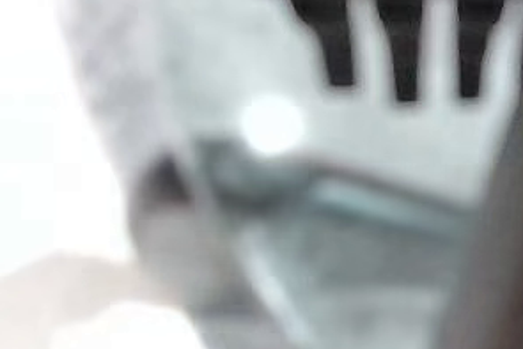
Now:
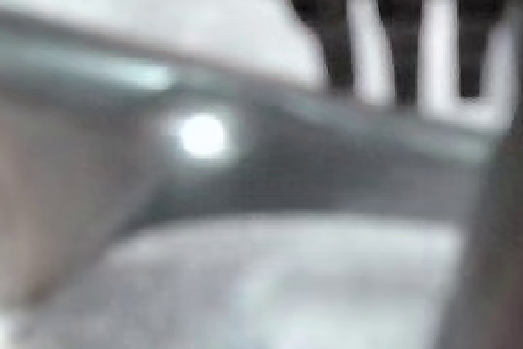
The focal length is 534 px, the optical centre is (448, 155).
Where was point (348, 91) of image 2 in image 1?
on the gripper
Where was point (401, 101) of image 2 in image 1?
on the gripper
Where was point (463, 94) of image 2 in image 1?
on the gripper
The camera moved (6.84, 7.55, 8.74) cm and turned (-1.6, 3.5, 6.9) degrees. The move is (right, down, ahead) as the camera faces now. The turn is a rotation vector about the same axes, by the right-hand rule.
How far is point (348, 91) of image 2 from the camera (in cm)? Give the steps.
Match in image 1: it moves with the camera, so can't triangulate
Estimated depth ~ 12.9 cm
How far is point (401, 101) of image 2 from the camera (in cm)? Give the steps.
Match in image 1: it moves with the camera, so can't triangulate
Estimated depth ~ 14.0 cm
